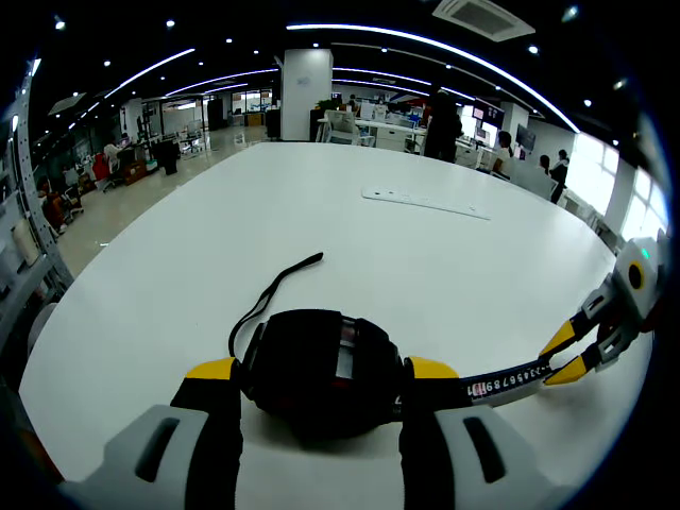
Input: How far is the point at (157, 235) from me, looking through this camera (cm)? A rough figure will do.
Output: About 28 cm
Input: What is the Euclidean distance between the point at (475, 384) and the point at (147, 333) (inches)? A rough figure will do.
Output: About 11 in
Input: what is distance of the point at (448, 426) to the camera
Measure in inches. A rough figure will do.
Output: About 2 in
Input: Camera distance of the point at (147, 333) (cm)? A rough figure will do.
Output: About 15 cm
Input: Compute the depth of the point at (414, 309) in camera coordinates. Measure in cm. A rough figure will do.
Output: About 21 cm
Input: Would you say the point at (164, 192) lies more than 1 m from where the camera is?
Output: Yep
